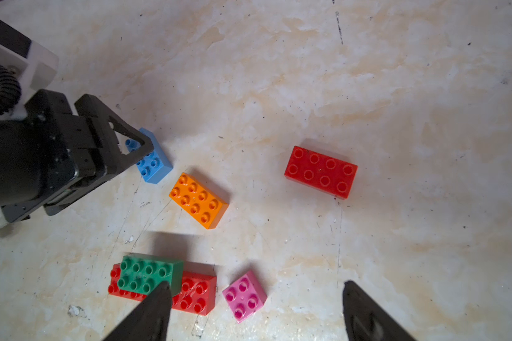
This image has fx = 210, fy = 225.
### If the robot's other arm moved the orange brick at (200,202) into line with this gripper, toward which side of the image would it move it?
Right

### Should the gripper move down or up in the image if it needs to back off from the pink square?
Up

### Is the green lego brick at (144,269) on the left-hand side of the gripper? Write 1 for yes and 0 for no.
1

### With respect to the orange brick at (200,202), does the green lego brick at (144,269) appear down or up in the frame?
Down

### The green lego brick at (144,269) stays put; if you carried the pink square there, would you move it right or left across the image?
Left

